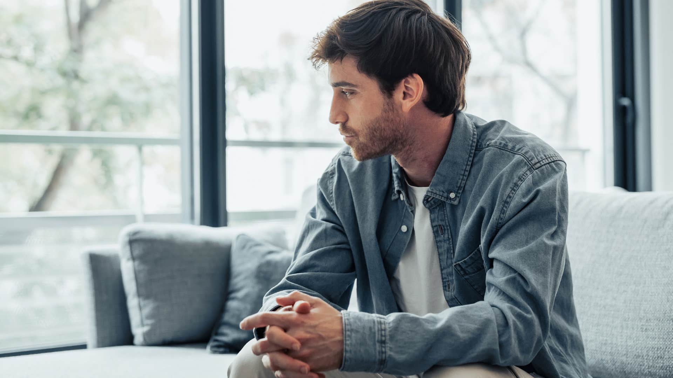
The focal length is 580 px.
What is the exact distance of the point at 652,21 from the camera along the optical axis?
3.00 m

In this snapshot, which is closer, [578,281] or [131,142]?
[578,281]

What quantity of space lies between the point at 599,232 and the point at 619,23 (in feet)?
6.43

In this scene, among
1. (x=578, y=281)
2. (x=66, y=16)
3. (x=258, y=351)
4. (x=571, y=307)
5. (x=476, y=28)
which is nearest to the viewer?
(x=258, y=351)

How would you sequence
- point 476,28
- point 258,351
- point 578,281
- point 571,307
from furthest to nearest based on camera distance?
point 476,28 → point 578,281 → point 571,307 → point 258,351

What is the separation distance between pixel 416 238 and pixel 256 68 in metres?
1.55

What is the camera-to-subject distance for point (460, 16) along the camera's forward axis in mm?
2811

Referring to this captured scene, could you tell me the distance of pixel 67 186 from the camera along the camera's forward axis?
290cm

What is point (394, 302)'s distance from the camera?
1.35m

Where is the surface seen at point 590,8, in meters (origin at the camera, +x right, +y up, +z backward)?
(1.47, 1.05, -3.36)

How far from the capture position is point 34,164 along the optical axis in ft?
9.17

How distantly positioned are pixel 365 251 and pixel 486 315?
1.33ft

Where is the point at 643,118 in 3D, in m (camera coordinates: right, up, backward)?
(1.62, 0.37, -3.05)

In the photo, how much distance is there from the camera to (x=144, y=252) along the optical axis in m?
1.92

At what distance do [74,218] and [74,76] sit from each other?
713mm

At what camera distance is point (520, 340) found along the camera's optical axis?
1.03 m

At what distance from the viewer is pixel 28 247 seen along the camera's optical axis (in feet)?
9.27

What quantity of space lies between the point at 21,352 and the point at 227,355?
2.90 ft

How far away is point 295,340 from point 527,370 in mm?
505

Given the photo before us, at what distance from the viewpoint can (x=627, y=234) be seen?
1639mm

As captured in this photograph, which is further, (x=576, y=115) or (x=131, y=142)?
(x=576, y=115)

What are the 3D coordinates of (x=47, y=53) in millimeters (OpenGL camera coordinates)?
(-1397, 656, -2803)

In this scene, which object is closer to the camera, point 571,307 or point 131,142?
point 571,307
